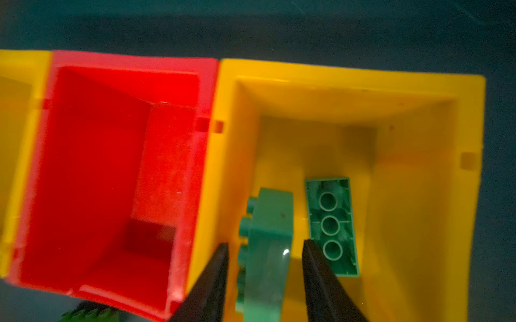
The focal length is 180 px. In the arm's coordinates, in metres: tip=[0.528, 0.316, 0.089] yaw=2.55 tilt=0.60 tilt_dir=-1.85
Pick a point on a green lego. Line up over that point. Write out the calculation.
Green lego: pixel (328, 192)
Where the gripper would land: (271, 219)
Offset right in the image ≈ 0.047 m
Offset up in the image ≈ 0.023 m
Image right, in the arm's axes = (cos(yaw), sin(yaw)) = (cos(2.55), sin(2.55)) = (-0.830, 0.558)
Image up, in the arm's axes = (-sin(yaw), cos(yaw)) = (-0.558, -0.830)
Move = offset right × image right + offset up × image up = 0.047 × (-0.830, 0.558) + 0.023 × (-0.558, -0.830) = (-0.052, 0.007) m
New position = tip + move = (0.528, 0.316) + (-0.052, 0.007) = (0.476, 0.323) m
Distance to move = √((-0.052)² + 0.007²) = 0.052 m
Lined up before moving (within 0.02 m)? 0.052 ≥ 0.02, so no
